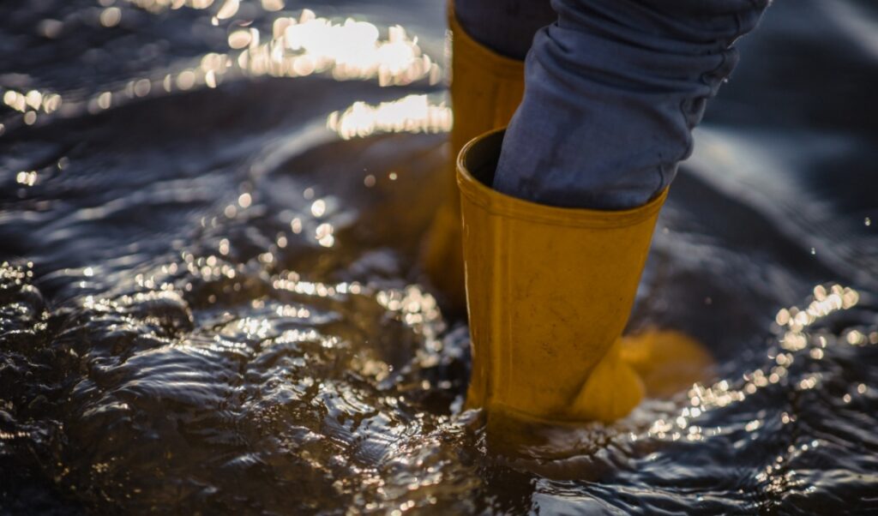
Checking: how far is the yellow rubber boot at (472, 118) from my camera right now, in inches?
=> About 42.4 in.
